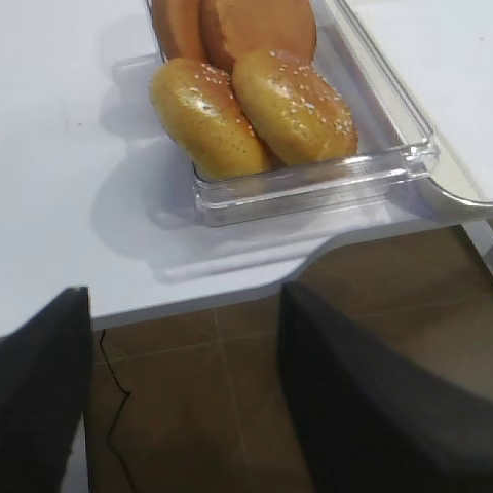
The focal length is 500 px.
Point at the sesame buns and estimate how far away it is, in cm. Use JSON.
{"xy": [255, 103], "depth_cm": 27.3}
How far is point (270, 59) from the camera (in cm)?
28.5
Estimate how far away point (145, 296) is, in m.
0.291
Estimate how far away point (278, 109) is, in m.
0.271
